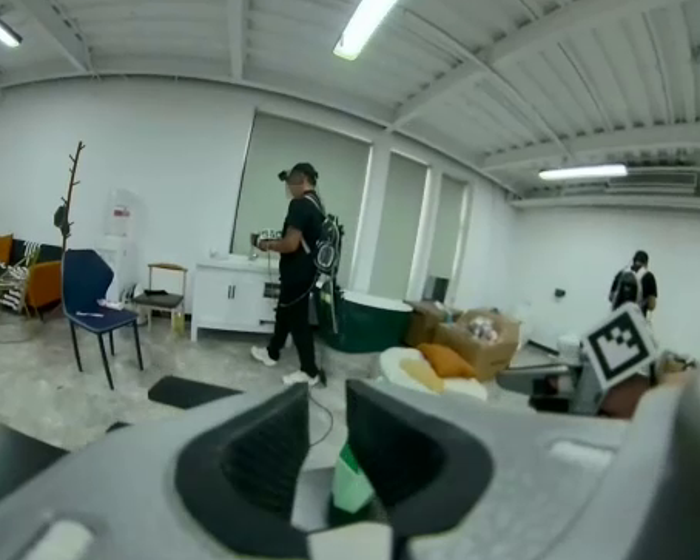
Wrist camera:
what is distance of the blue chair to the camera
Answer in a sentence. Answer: That's 0.98 metres.
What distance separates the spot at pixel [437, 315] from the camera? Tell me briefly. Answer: Looks like 2.56 metres.
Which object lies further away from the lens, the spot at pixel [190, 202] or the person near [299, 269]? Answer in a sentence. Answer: The spot at pixel [190, 202] is farther.
